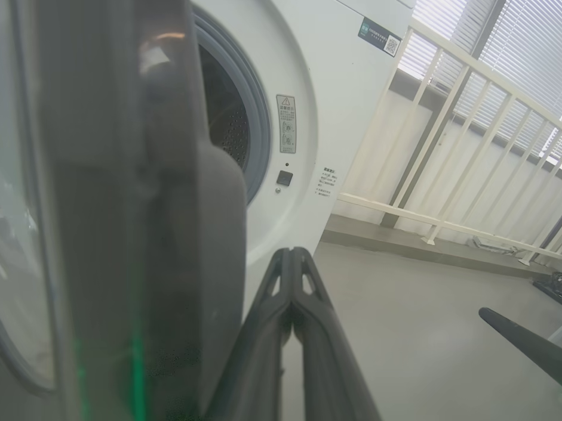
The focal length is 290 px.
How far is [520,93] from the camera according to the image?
1.44 metres

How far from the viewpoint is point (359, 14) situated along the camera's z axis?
382 millimetres

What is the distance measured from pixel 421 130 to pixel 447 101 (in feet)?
0.60

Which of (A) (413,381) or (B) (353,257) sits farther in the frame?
(B) (353,257)

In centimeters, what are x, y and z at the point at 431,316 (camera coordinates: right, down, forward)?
(61.5, 43.7, 113.7)

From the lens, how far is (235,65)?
1.276 feet

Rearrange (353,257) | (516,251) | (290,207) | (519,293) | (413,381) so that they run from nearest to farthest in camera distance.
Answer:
(290,207)
(413,381)
(353,257)
(519,293)
(516,251)

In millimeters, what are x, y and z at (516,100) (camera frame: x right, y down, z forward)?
(1277, -601, 1507)

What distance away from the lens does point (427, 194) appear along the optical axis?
1.72 m

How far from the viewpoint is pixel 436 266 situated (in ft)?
5.43

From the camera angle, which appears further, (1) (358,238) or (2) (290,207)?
(1) (358,238)

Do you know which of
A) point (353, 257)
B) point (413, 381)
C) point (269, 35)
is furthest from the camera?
point (353, 257)

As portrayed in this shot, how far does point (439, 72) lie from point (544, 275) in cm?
186.5

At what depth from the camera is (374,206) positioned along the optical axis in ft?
5.42

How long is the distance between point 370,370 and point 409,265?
90.3 cm

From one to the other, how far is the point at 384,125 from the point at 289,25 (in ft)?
4.21

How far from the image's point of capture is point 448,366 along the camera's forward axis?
88.7cm

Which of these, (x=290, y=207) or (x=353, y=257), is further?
(x=353, y=257)

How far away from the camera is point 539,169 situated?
1845 millimetres

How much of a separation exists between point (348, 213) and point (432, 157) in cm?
56.9

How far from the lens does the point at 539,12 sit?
1.48m

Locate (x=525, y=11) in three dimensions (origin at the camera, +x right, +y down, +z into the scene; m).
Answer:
(1.292, -1.064, 1.461)

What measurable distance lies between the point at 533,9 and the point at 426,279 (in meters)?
1.57
